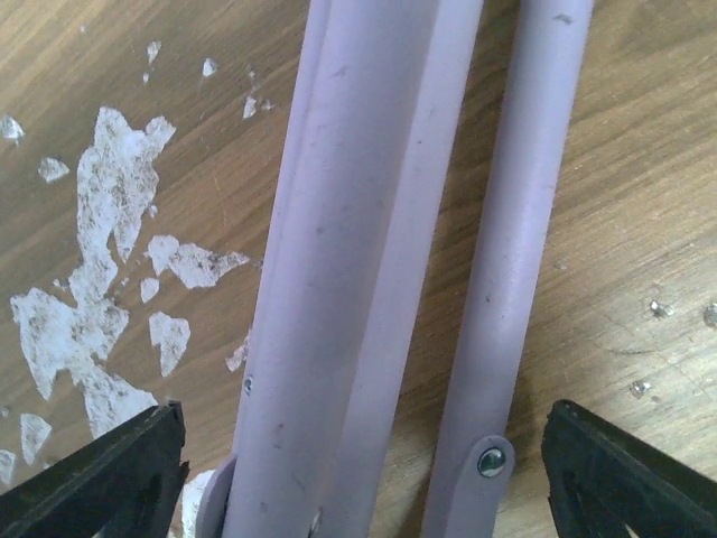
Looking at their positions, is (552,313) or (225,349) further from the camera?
(225,349)

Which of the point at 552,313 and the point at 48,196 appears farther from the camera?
the point at 48,196

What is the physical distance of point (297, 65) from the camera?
0.109 metres

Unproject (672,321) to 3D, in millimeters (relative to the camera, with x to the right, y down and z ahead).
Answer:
(69, 10, 95)

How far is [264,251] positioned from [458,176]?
52 mm

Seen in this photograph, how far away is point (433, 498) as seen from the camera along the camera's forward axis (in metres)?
0.093

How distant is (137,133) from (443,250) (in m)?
0.090

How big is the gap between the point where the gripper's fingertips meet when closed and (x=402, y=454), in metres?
0.023

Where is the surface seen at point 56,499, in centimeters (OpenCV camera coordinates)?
(-4.2, 3.2, 6.1)

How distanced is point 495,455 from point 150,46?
13.3cm

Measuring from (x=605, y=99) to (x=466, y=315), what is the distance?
0.184 ft

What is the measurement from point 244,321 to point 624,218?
0.095m

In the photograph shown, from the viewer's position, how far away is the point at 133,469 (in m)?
0.080

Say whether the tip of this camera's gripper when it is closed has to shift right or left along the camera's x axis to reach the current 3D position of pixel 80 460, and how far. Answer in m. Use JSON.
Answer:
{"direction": "left", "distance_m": 0.045}

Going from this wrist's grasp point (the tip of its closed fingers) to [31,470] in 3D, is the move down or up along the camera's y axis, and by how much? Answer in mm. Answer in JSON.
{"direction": "down", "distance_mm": 30}

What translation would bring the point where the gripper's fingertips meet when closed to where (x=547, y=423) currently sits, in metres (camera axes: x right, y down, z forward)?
(0.041, -0.001, 0.001)

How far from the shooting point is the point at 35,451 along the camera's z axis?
140 mm

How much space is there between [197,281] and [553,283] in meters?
0.091

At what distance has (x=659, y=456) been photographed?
0.218 ft

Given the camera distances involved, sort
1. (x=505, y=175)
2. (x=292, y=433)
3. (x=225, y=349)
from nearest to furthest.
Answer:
(x=292, y=433), (x=505, y=175), (x=225, y=349)

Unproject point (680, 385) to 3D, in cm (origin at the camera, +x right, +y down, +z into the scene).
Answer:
(7.1, 2.4, 9.5)

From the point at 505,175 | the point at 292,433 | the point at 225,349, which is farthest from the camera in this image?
the point at 225,349

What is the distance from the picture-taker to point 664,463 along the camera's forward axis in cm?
6.5

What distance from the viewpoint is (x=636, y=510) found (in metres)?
0.066

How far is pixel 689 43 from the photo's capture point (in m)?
0.090

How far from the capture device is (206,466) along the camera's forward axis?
0.412ft
